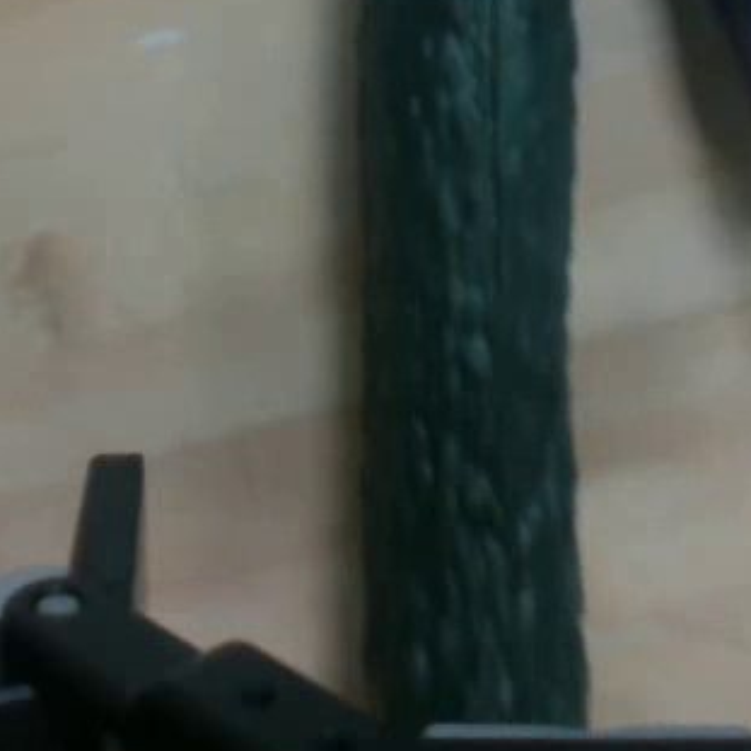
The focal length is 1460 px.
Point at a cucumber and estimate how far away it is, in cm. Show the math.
Position in the image: (467, 44)
Endpoints: (360, 192), (570, 193)
Span in pixels = √((570 − 360)² + (193 − 192)²) = 210 px
Real span ≈ 3.5 cm
Depth = focal length × real span ÷ span in pixels = 1460 × 3.5 ÷ 210 = 24.3 cm
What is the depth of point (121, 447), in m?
0.275
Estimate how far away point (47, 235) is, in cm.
28.6
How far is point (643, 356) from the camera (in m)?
0.267
